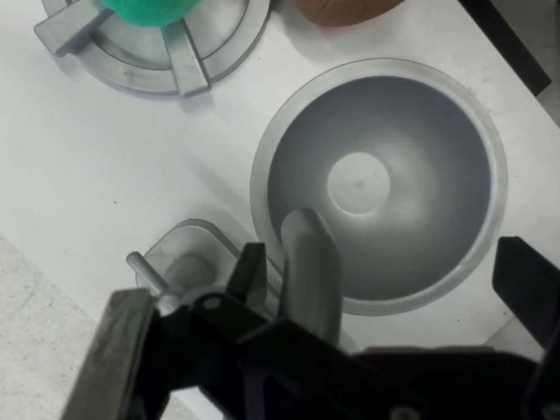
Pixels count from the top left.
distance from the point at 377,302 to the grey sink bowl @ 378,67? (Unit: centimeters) about 15.5 cm
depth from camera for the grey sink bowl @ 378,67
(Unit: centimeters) about 26.9 cm
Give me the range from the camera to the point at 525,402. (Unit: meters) about 0.070 m
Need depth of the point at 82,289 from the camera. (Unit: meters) about 0.291 m
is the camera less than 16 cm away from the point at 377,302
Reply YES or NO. NO
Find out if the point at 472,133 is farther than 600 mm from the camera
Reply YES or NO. NO
